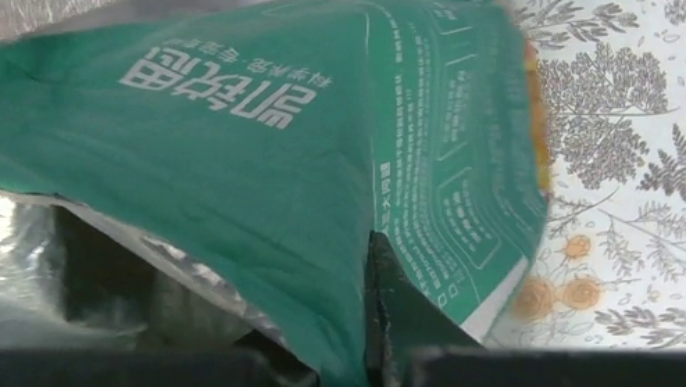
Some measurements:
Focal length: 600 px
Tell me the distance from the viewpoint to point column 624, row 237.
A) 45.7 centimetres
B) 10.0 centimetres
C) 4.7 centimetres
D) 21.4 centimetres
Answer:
A)
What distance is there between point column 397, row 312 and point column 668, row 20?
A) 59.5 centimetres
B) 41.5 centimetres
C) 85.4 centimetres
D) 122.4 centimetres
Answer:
B)
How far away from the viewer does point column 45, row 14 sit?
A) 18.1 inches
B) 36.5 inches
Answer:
A)
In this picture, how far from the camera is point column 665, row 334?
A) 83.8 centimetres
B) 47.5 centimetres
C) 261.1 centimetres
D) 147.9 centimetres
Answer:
B)
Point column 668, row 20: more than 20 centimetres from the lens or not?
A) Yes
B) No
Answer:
A)
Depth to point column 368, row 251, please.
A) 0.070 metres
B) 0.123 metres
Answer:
B)
